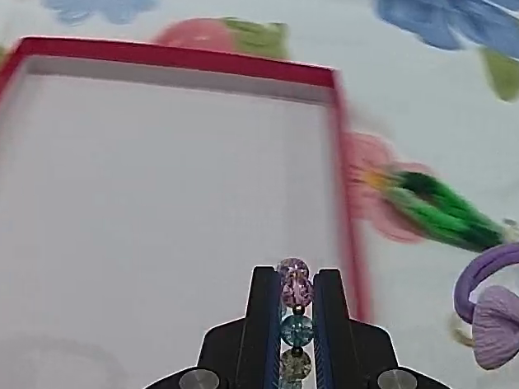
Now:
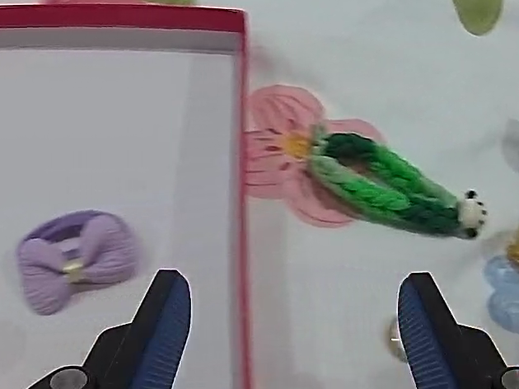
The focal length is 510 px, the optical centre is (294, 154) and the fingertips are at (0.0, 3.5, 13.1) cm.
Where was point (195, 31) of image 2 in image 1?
[292, 83]
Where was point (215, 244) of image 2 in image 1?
[319, 252]
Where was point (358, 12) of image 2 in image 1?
[414, 77]
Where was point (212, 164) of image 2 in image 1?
[310, 190]
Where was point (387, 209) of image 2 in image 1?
[450, 230]
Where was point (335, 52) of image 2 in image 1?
[399, 109]
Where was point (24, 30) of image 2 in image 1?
[138, 65]
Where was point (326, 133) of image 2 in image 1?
[401, 171]
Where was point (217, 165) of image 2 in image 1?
[315, 191]
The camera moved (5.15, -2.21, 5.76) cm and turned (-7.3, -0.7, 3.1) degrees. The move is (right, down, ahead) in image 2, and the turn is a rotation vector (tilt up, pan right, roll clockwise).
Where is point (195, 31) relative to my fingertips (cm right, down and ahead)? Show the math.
In image 1: (292, 83)
Lens distortion: small
With the camera's turn undone = (292, 83) rotated by (7.3, 0.7, -3.1) degrees = (293, 15)
Shift in x = 293 - 195 = 98 px
Pixels from centre = 293 - 294 = -1 px
Depth = (focal length * move right - pixels from centre * move ahead) / shift = (510 * 5.15 - (-1) * 5.76) / 98 = (2626.5 - (-5.76)) / 98 = 2632.26 / 98 = 26.9 cm
Right of the camera: about -5.4 cm
Down from the camera: about -6.7 cm
From the fingertips = (right, down, depth) - fingertips = (-5.4, -6.7, 26.9) - (0.0, 3.5, 13.1) = (-5.4, -10.2, 13.8) cm
Between the fingers? no
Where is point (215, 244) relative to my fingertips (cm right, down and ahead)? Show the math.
In image 1: (319, 252)
Lens distortion: small
With the camera's turn undone = (319, 252) rotated by (7.3, 0.7, -3.1) degrees = (328, 184)
Shift in x = 328 - 215 = 113 px
Pixels from centre = 328 - 294 = 34 px
Depth = (focal length * move right - pixels from centre * move ahead) / shift = (510 * 5.15 - 34 * 5.76) / 113 = (2626.5 - 195.84) / 113 = 2430.66 / 113 = 21.5 cm
Right of the camera = (x - centre x) * depth / focal length = (215 - 294) * 21.5 / 510 = -3.3 cm
Down from the camera = (y - centre y) * depth / focal length = (244 - 154) * 21.5 / 510 = 3.8 cm
From the fingertips = (right, down, depth) - fingertips = (-3.3, 3.8, 21.5) - (0.0, 3.5, 13.1) = (-3.3, 0.3, 8.4) cm
Between the fingers? no
